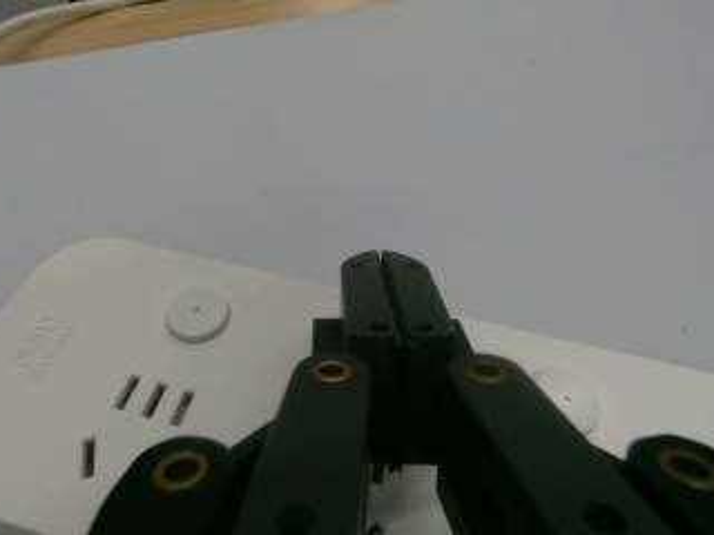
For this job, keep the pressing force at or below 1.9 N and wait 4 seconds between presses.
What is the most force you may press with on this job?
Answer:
You may press with at most 1.9 N.
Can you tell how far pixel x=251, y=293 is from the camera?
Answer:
I'd say 12 cm.
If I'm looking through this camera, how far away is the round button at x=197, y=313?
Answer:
About 11 cm from the camera.
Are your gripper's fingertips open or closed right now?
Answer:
Closed
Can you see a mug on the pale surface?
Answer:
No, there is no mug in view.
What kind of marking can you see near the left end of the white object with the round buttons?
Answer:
Faint lettering
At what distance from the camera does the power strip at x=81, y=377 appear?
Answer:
Estimated at 10 cm.
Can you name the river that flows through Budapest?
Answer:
The Danube
